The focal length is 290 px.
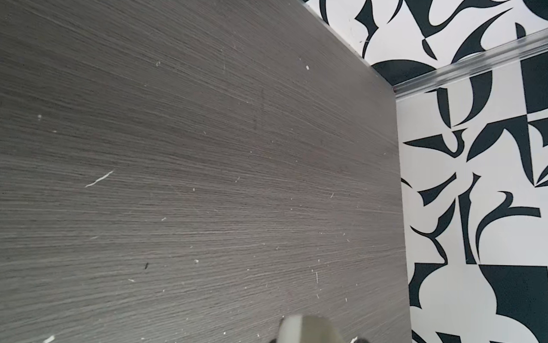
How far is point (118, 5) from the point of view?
12.04 inches

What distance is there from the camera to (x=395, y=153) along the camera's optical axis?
0.736m

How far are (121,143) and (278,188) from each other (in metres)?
0.198

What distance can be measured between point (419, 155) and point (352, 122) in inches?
12.21

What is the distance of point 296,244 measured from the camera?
1.380 ft

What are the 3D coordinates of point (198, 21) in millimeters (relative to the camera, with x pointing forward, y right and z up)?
(365, -83, 162)

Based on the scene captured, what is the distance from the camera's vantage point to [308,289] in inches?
16.69

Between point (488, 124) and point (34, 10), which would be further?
point (488, 124)

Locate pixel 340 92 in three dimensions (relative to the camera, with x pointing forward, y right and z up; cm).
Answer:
(57.6, 13.7, 14.7)

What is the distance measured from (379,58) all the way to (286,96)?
0.391m

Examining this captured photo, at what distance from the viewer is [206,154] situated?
34.3 cm

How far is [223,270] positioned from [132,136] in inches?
6.24

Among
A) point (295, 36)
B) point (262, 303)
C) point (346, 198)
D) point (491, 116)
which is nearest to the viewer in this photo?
point (262, 303)

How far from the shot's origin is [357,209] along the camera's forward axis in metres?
0.558

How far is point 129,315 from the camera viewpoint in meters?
0.265

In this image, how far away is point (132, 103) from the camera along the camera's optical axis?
0.978 feet

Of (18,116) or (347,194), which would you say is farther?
(347,194)

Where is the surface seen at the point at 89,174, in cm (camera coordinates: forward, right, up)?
(26.5, -14.9, -0.3)

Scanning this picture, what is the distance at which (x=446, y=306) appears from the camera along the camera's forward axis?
66.2 cm

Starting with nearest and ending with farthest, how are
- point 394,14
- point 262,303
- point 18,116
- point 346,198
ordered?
point 18,116 → point 262,303 → point 346,198 → point 394,14

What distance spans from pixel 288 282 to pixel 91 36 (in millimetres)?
330

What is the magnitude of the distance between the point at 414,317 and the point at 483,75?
2.037ft

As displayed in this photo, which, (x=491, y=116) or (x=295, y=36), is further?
(x=491, y=116)
